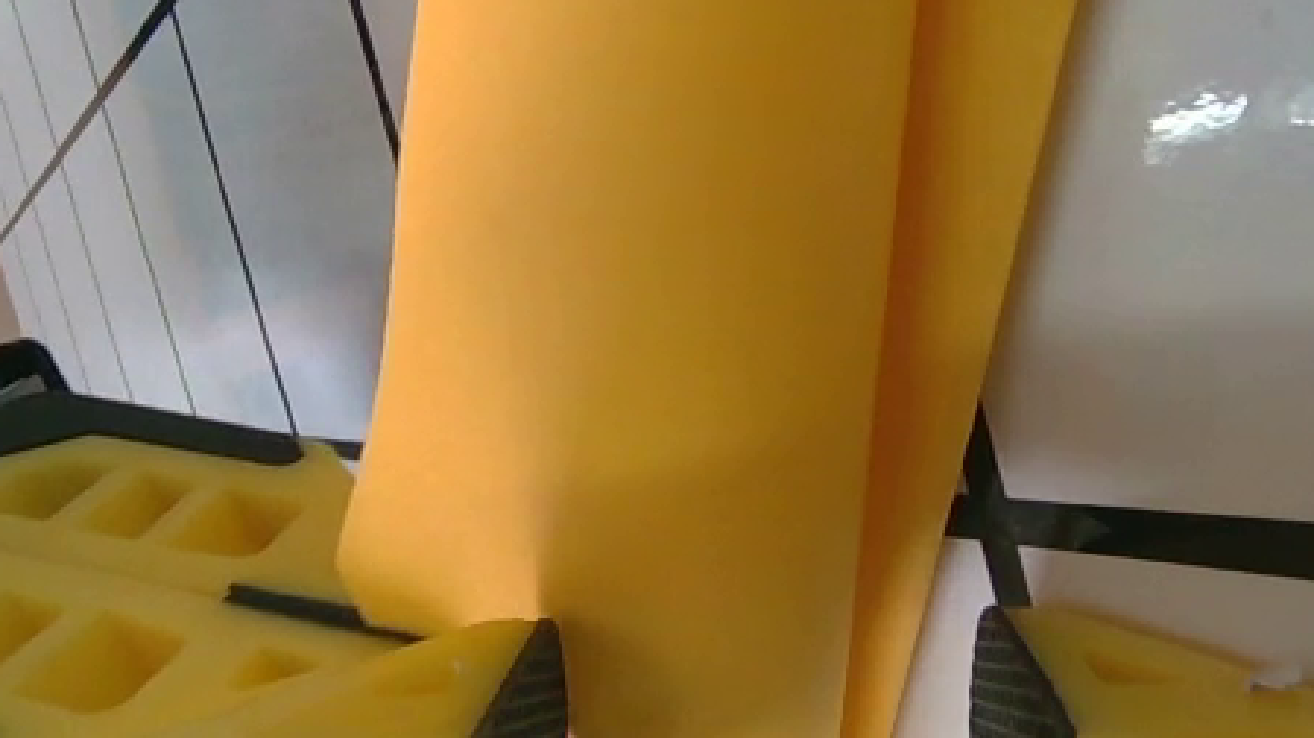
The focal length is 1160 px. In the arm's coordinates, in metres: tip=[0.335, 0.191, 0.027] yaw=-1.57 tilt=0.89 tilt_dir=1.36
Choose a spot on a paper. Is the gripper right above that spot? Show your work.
Paper: at (721, 118)
Going straight down, the gripper lands at: (803, 655)
Offset right in the picture ≈ -0.005 m
Offset up in the picture ≈ 0.045 m
Picture right, in the arm's axes = (cos(yaw), sin(yaw)) = (cos(-1.57), sin(-1.57)) = (0.001, -1.000)
Picture up, in the arm's axes = (-sin(yaw), cos(yaw)) = (1.000, 0.001)
Move = offset right * picture right + offset up * picture up = -0.005 * (0.001, -1.000) + 0.045 * (1.000, 0.001) = (0.045, 0.005) m
Goal = tip + move = (0.335, 0.191) + (0.045, 0.005) = (0.380, 0.196) m
Length of the move = sqrt(0.045^2 + 0.005^2) = 0.045 m
Lined up (within 0.02 m)? 0.045 >= 0.02, so no
